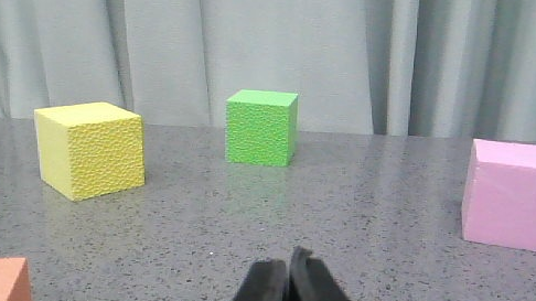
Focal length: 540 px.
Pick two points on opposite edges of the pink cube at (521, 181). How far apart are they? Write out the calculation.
True size ≈ 7.5 cm
Edges: (511, 246), (527, 145)
Size in pixels = √((527 - 511)² + (246 - 145)²) = 102 px
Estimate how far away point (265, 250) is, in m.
0.35
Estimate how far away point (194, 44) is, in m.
0.61
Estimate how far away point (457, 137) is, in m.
0.67
